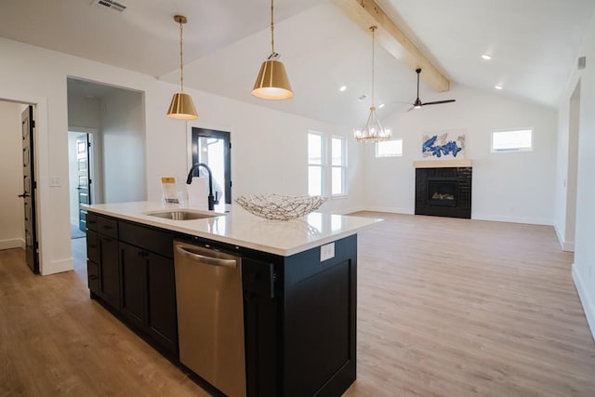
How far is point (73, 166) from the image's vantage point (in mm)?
6781

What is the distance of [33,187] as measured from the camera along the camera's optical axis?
3.63 metres

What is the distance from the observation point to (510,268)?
3725mm

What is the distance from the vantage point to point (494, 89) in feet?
22.4

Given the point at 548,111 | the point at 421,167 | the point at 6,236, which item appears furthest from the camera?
the point at 421,167

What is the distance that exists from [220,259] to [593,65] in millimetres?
3384

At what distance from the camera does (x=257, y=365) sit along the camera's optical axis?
132 cm

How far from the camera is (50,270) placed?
12.0 ft

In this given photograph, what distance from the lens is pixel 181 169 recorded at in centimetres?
488

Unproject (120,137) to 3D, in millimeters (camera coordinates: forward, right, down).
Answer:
(5199, -3055, -1059)

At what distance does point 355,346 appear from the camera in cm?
173

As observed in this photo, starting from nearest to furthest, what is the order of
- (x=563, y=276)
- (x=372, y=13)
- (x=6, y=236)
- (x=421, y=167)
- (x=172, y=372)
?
(x=172, y=372)
(x=563, y=276)
(x=372, y=13)
(x=6, y=236)
(x=421, y=167)

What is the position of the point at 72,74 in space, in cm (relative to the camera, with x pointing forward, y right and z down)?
(372, -278, -152)

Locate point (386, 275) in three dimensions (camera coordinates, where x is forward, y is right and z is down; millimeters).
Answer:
(3498, 1031, 896)

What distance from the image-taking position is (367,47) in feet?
17.9

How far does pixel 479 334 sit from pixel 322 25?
4340mm

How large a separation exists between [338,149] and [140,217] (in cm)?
733

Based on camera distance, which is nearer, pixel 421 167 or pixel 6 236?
pixel 6 236

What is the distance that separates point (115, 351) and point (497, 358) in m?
2.51

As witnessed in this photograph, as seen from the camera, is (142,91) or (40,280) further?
(142,91)

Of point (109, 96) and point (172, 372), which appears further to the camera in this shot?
point (109, 96)

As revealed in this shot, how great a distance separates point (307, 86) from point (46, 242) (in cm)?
489

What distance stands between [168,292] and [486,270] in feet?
11.8
